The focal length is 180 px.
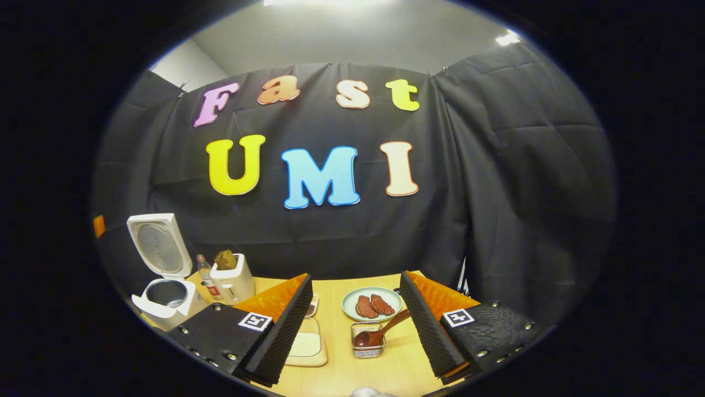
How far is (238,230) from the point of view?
690 millimetres

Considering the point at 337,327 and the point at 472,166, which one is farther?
the point at 472,166

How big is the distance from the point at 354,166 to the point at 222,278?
2.431ft

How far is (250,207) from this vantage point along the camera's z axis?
27.82 inches

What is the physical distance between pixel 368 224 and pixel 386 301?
1.338ft

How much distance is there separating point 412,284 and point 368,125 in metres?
0.873

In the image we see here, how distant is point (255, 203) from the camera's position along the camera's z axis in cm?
71.2

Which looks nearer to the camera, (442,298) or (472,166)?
(442,298)

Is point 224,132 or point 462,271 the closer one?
point 224,132

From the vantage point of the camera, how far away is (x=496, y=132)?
58.9 centimetres

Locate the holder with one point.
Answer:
(368, 350)

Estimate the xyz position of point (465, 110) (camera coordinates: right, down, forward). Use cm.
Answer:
(65.3, -61.3, 75.9)

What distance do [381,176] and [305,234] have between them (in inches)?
18.19

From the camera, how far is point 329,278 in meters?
0.782

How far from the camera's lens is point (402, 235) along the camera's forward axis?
818 mm

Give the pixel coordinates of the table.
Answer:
(352, 370)

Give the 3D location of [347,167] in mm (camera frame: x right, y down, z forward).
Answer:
(-31, -179, 797)

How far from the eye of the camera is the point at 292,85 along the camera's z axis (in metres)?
0.743

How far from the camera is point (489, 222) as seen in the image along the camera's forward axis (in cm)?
64.3
